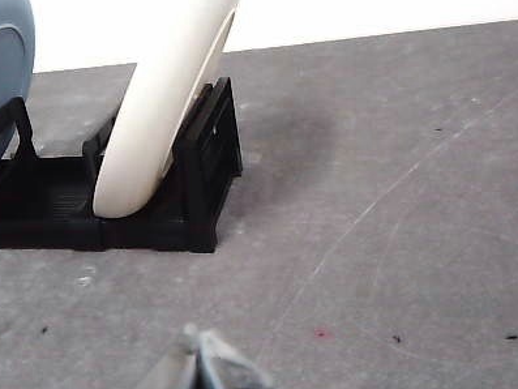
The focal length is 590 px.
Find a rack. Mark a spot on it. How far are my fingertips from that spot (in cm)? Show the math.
Where the fingertips would meet: at (199, 345), depth ≈ 13.4 cm
Rack: at (34, 201), depth ≈ 47.7 cm
Forward = object depth − fingertip depth = 47.7 − 13.4 = 34.3 cm
Right of the fingertips ≈ -13.4 cm
Down from the fingertips ≈ -5.0 cm
Straight-line distance = √(forward² + right² + down²) = √(34.3² + (-13.4)² + (-5.0)²) = 37.2 cm
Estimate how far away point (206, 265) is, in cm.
37.4
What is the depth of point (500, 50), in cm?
60.5
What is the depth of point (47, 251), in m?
0.419
